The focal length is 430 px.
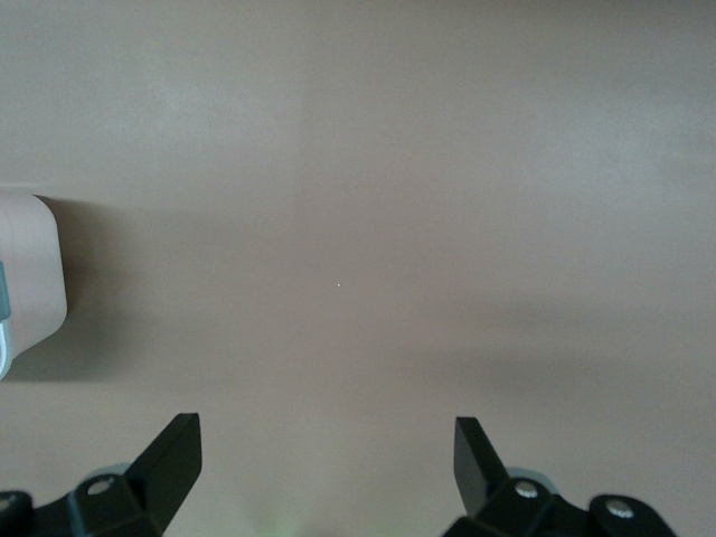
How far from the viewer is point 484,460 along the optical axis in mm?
123

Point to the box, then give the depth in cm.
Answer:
(28, 292), 50.0 cm

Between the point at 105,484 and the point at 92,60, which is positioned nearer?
the point at 105,484

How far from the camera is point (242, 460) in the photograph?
641 millimetres

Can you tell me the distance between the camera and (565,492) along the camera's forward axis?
0.649 m

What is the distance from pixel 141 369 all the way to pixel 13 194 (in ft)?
0.907

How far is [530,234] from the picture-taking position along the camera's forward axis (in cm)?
57.5

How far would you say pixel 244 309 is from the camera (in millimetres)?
596

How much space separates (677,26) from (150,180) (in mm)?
686

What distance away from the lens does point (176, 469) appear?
13.4 cm

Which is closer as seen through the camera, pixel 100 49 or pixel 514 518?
pixel 514 518

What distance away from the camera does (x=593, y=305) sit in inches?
23.33

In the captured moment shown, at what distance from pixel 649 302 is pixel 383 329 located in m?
0.369

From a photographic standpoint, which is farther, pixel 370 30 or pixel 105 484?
pixel 370 30

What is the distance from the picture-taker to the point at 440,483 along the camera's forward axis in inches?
25.47

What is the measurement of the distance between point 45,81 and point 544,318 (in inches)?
28.36

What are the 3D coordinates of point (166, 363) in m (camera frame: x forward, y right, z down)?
(0.612, -0.277, 0.132)

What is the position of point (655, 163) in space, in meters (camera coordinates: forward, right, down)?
(0.556, 0.381, -0.138)
